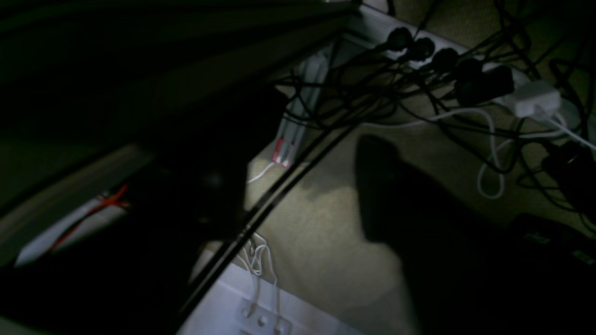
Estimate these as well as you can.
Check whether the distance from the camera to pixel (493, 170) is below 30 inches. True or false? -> True
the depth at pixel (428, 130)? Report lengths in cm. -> Approximately 42.8 centimeters.
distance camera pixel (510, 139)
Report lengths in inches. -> About 15.8 inches from the camera.
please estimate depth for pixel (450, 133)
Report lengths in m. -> About 0.421 meters from the camera.
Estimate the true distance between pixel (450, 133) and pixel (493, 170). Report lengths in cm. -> Around 9.9 centimeters.
